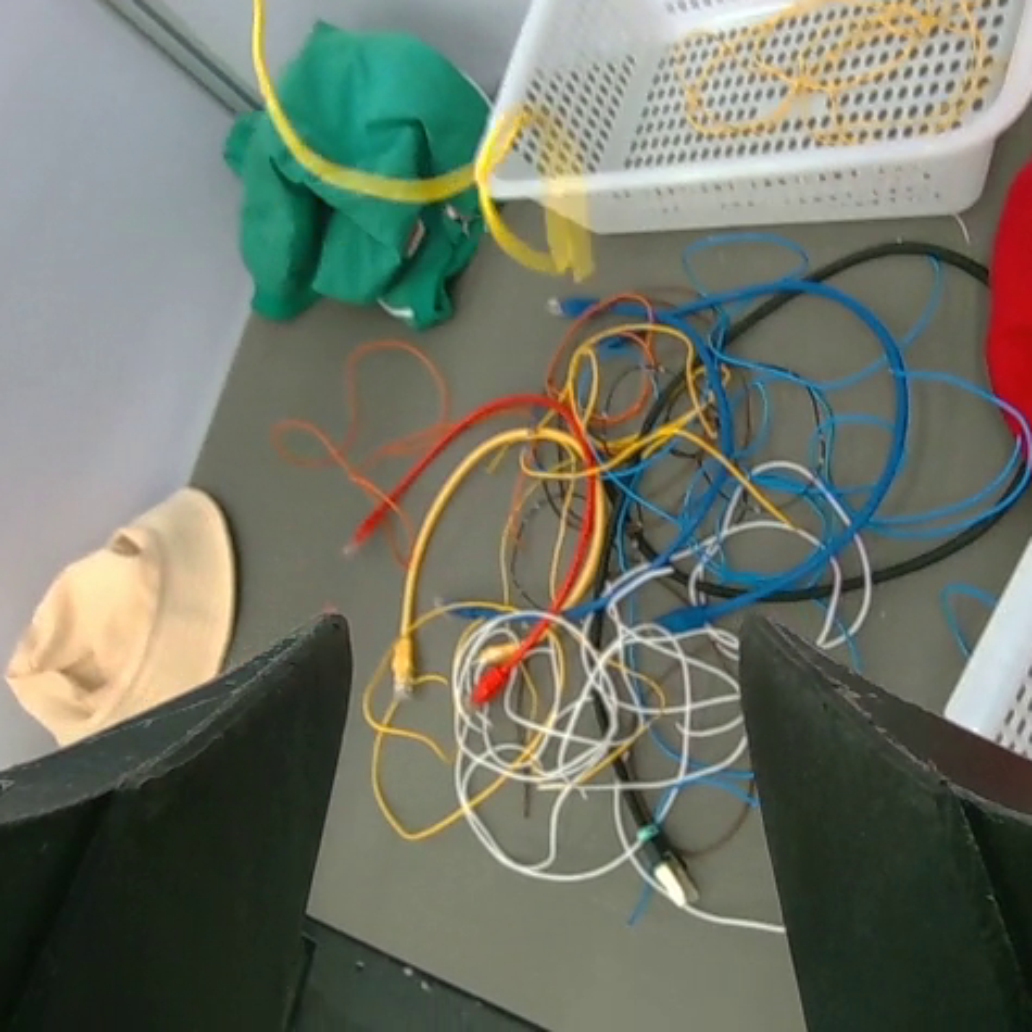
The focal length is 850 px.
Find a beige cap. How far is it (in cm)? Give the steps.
Location: (127, 631)
Edge pixels: (19, 701), (233, 559)
Apparent size = √((233 − 19)² + (701 − 559)²) = 257 px
Real size ≈ 22.0 cm
Distance = focal length × real size / apparent size = 850 × 22.0 / 257 = 72.8 cm
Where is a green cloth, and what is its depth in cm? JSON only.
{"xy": [379, 103], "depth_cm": 64.8}
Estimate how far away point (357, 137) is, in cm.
65.8
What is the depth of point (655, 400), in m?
0.569
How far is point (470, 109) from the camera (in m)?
0.679
